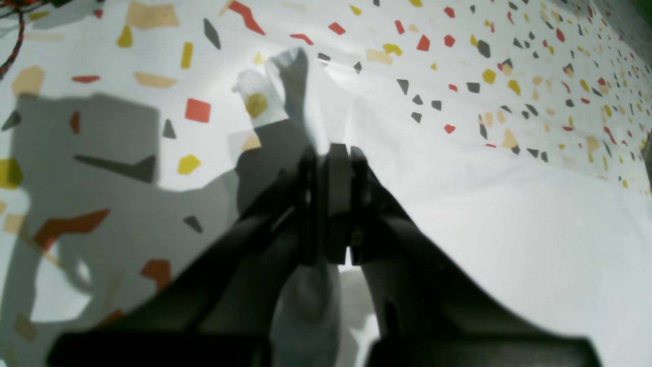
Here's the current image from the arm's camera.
Looking through the camera, the T-shirt at (510, 245) is about 17 cm away.
A string stretched from pixel (155, 205) to the T-shirt at (510, 245) would measure 19 cm.
In this image, the depth of pixel (155, 205) is roughly 11 cm.
The distance from the camera to pixel (434, 198) comes out to 16 cm.
